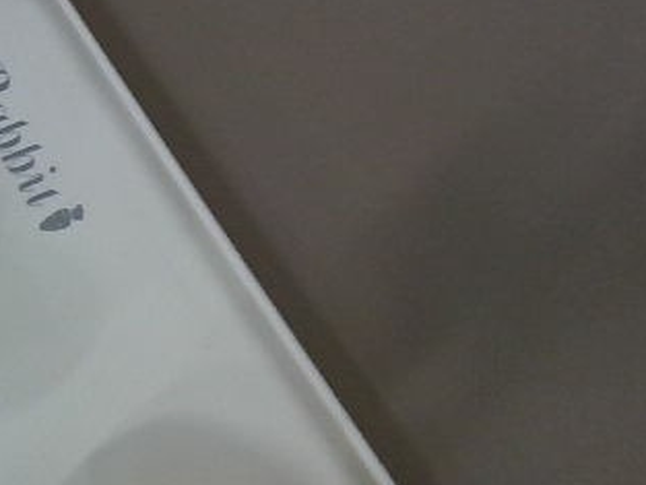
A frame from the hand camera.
From the lens, the surface at x=554, y=469 is about 0.25 m away.
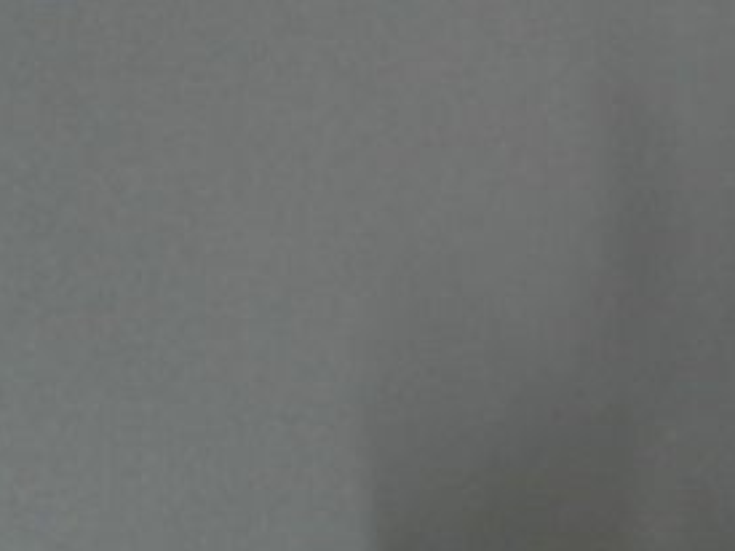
From the lens, the surface at x=632, y=485 is about 0.15 m away.
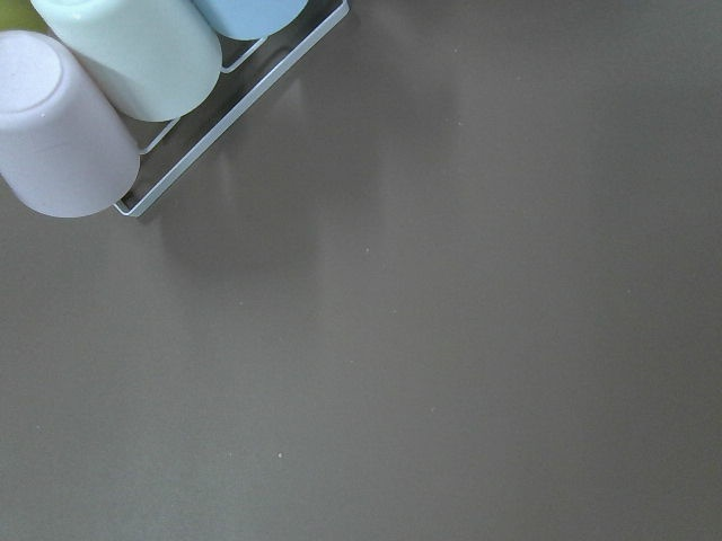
From the lens, the surface at x=454, y=179 is about 0.37 m away.
